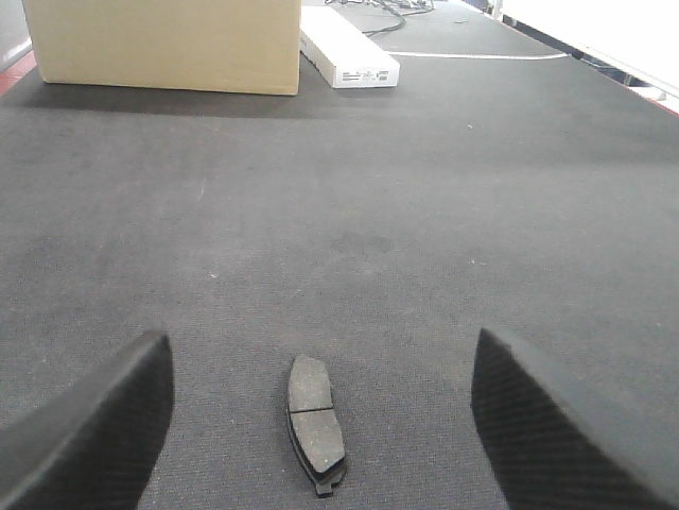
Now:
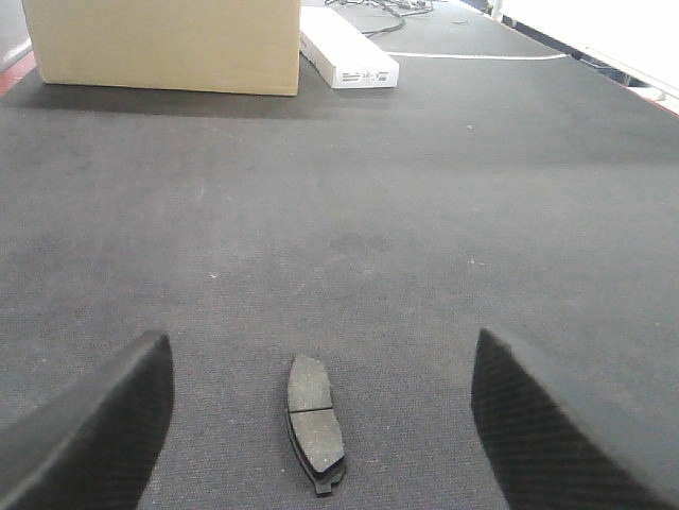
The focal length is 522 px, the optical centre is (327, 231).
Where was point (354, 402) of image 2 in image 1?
[355, 402]
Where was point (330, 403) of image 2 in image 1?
[330, 403]
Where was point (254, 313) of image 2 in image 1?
[254, 313]
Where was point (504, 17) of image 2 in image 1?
[505, 17]
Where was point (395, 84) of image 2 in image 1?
[395, 83]
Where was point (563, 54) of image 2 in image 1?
[564, 54]
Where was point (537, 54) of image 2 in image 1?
[537, 54]
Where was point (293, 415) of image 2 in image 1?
[293, 416]
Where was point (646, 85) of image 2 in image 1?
[647, 85]
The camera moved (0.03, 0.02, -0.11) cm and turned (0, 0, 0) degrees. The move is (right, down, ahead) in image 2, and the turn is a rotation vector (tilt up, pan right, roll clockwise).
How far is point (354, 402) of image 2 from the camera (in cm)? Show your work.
Same point in image 1: (355, 402)
Lens distortion: small
With the camera's turn undone = (355, 402) rotated by (0, 0, 0) degrees = (355, 402)
Shift in x = 355 - 354 = 1 px, too small to triangulate
Depth by eye ≈ 40.1 cm
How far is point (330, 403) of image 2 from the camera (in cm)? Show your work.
Same point in image 1: (330, 403)
Lens distortion: small
With the camera's turn undone = (330, 403) rotated by (0, 0, 0) degrees = (330, 403)
Shift in x = 330 - 330 = 0 px, too small to triangulate
Depth by eye ≈ 38.3 cm
